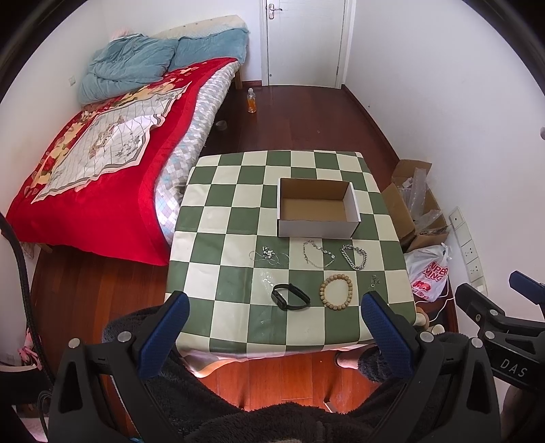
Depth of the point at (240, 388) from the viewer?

25.9 inches.

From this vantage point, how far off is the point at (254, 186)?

22.8 inches.

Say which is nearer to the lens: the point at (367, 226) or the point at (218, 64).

The point at (367, 226).

